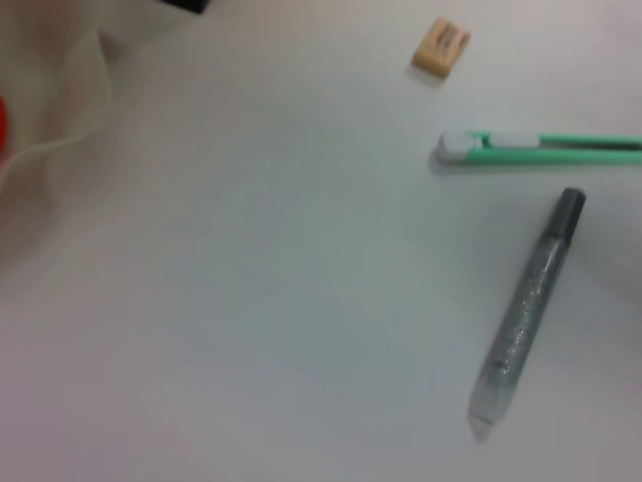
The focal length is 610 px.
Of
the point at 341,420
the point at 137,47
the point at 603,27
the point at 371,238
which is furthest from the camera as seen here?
the point at 603,27

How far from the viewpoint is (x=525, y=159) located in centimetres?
37.3

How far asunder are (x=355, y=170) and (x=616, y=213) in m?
0.158

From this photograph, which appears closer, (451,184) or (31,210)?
(31,210)

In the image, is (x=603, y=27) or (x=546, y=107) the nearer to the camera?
(x=546, y=107)

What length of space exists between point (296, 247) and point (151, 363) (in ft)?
0.303

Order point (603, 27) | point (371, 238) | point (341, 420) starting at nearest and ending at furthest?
1. point (341, 420)
2. point (371, 238)
3. point (603, 27)

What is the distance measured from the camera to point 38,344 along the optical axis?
10.72 inches

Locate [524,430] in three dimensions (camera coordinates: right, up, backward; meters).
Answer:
(0.098, -0.087, -0.288)

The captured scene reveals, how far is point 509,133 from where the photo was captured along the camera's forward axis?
1.252 feet

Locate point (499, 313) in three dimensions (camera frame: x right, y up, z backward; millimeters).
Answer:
(95, -36, -315)

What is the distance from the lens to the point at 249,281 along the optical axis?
11.98 inches

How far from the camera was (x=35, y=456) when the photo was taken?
0.818 ft

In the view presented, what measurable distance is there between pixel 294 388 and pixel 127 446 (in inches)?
2.94

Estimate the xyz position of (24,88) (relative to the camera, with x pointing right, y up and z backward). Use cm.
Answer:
(-15.9, 8.5, -33.9)

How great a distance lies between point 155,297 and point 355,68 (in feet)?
0.656

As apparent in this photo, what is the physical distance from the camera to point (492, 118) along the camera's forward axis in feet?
1.280

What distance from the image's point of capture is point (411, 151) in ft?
1.200

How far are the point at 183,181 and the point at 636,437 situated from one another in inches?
10.22

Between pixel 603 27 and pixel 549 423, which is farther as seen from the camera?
pixel 603 27

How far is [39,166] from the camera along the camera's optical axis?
0.319 meters

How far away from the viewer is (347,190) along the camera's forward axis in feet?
1.126

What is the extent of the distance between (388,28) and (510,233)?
0.170 metres
